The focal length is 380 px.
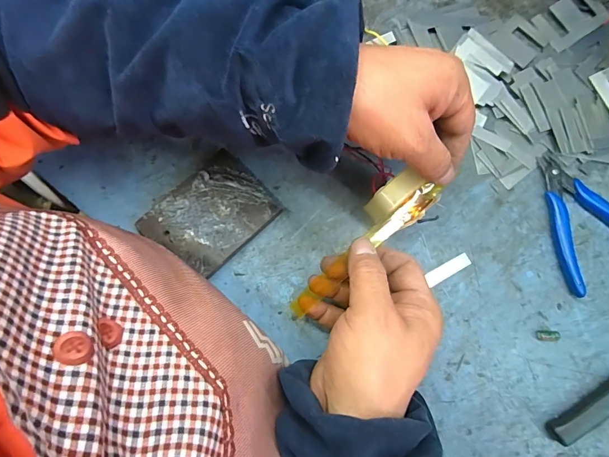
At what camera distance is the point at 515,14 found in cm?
38.2

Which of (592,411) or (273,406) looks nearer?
(273,406)

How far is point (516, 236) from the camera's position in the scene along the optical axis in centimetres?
33.7

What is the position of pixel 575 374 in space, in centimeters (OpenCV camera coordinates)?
(22.7, 12.2, 31.1)

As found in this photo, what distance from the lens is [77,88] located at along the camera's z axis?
241 millimetres

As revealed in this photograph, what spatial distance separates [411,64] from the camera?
0.743 ft

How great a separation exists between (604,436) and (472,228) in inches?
7.71

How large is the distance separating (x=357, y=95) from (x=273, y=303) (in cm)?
19.5

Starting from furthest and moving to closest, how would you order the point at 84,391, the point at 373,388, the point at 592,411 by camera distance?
the point at 592,411, the point at 373,388, the point at 84,391

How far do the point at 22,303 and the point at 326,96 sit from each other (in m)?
0.173

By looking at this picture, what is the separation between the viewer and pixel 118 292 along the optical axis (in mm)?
221

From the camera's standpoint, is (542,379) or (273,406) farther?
(542,379)

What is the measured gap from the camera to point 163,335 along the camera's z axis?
213 mm

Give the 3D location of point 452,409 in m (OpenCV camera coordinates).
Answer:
(0.123, 0.149, 0.311)

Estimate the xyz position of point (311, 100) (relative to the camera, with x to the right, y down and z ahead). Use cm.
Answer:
(0.4, -7.0, 20.8)

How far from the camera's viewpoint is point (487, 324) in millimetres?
324

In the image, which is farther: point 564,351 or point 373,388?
point 564,351

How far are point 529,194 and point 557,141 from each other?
0.185ft

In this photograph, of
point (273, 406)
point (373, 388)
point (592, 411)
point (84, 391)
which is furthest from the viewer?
point (592, 411)

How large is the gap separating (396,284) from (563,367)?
0.567 feet

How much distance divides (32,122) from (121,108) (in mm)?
75

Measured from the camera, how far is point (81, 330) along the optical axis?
182 millimetres

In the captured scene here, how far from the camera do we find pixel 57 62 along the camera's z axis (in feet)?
0.754
